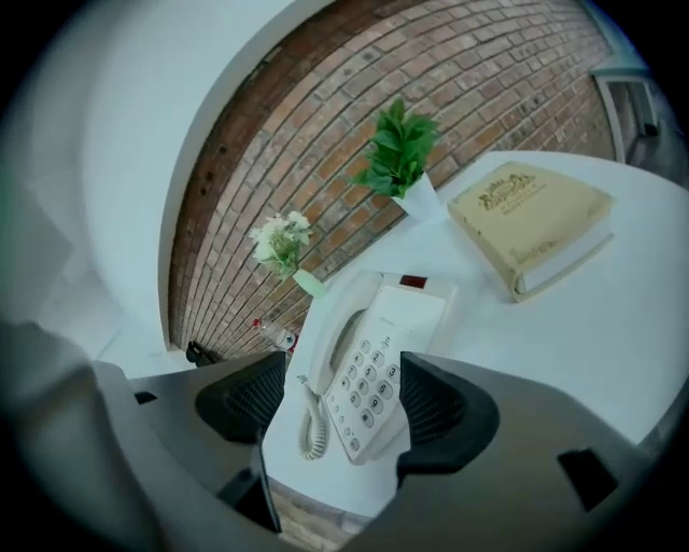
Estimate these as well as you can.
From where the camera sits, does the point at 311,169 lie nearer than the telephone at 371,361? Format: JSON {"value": false}
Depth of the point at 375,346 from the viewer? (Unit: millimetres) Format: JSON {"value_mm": 176}
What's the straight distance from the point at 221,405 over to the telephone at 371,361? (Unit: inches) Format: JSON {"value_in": 6.3}
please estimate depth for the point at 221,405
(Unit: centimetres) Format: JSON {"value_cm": 3.7}
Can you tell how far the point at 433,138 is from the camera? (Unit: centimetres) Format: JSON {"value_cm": 27.3}
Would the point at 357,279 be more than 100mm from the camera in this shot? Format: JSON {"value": true}
